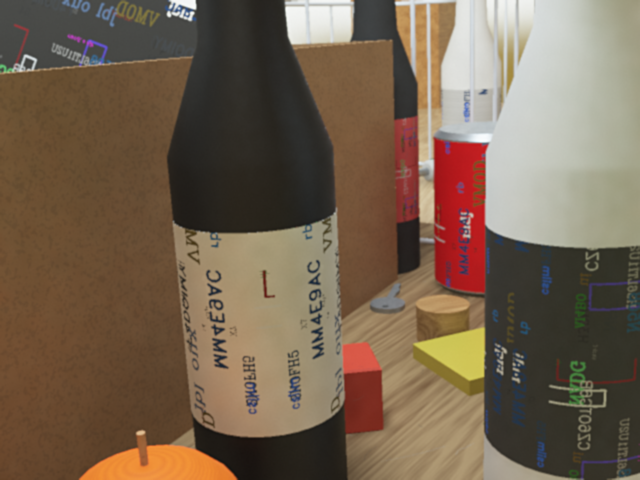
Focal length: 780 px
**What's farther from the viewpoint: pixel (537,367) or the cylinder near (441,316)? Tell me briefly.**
The cylinder near (441,316) is further away.

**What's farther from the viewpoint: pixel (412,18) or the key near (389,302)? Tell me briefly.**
Pixel (412,18) is further away.

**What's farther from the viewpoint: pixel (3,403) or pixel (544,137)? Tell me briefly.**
Pixel (3,403) is further away.

